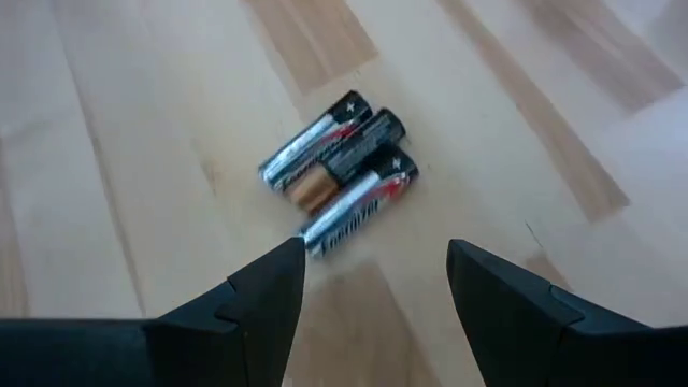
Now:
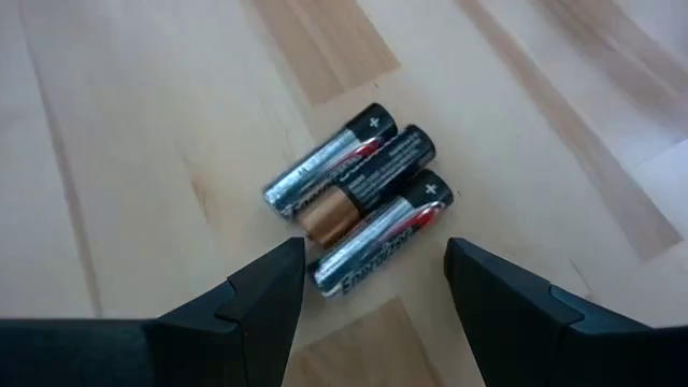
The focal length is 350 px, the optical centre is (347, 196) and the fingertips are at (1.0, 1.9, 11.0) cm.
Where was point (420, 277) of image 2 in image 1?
[392, 241]
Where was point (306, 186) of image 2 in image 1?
[294, 164]
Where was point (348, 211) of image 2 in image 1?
[329, 184]
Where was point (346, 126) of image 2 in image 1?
[327, 112]
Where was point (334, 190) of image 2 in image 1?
[317, 167]
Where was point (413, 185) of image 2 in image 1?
[383, 161]
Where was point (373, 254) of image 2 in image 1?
[348, 219]
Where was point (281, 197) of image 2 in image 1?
[273, 174]
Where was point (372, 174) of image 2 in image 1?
[348, 152]
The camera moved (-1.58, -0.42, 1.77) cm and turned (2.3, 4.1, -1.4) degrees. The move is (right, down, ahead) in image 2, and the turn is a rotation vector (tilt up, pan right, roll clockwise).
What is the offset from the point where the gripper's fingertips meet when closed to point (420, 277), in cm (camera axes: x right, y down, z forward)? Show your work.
Same point in image 1: (392, 241)
Lens distortion: small
With the camera's turn undone = (392, 241) rotated by (-2.3, -4.1, 1.4) degrees = (366, 256)
Parallax in x = 366 - 420 = -54 px
Pixels from centre = 366 - 347 = 19 px
Depth = (focal length * move right - pixels from centre * move ahead) / parallax = (350 * (-1.58) - 19 * 1.77) / (-54) = (-553 - 33.63) / (-54) = -586.63 / (-54) = 10.9 cm
Right of the camera = (x - centre x) * depth / focal length = (420 - 347) * 10.9 / 350 = 2.3 cm
Down from the camera = (y - centre y) * depth / focal length = (277 - 196) * 10.9 / 350 = 2.5 cm
From the fingertips = (right, down, depth) - fingertips = (2.3, 2.5, 10.9) - (1.0, 1.9, 11.0) = (1.3, 0.6, -0.1) cm
Would closing now pinch that exact spot? yes
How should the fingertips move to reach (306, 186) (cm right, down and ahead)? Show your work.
Same point in image 1: (294, 164)
Lens distortion: small
With the camera's turn undone = (294, 164) rotated by (-2.3, -4.1, 1.4) degrees = (269, 176)
Parallax in x = 269 - 306 = -37 px
Pixels from centre = 269 - 347 = -78 px
Depth = (focal length * move right - pixels from centre * move ahead) / parallax = (350 * (-1.58) - (-78) * 1.77) / (-37) = (-553 - (-138.06)) / (-37) = -414.94 / (-37) = 11.2 cm
Right of the camera = (x - centre x) * depth / focal length = (306 - 347) * 11.2 / 350 = -1.3 cm
Down from the camera = (y - centre y) * depth / focal length = (186 - 196) * 11.2 / 350 = -0.3 cm
From the fingertips = (right, down, depth) - fingertips = (-1.3, -0.3, 11.2) - (1.0, 1.9, 11.0) = (-2.3, -2.2, 0.2) cm
Would closing now pinch that exact spot? no
